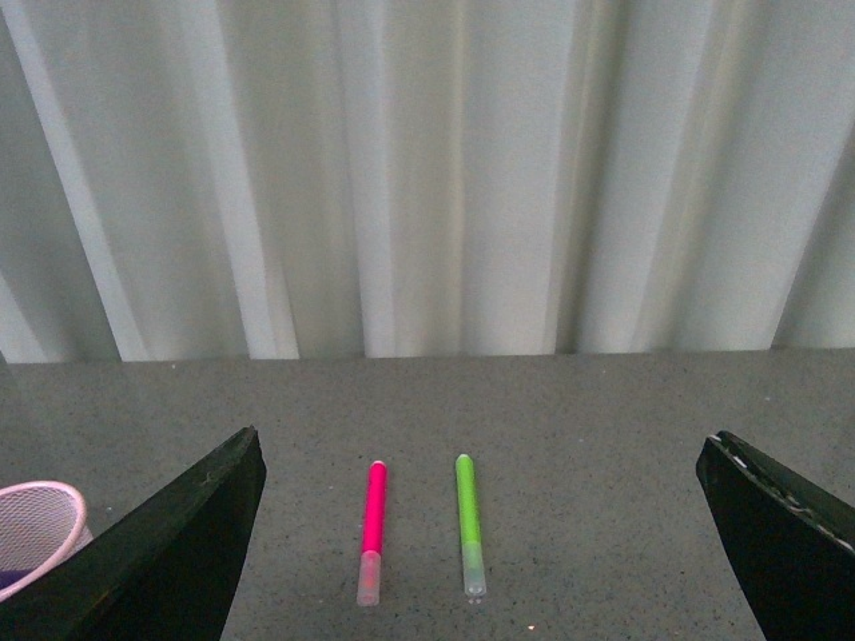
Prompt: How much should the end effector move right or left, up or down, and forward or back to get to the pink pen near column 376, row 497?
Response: 53mm left / 281mm down / 241mm forward.

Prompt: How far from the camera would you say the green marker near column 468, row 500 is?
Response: 443mm.

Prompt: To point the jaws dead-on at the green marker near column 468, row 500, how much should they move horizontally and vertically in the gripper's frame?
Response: 25mm right / 278mm down.

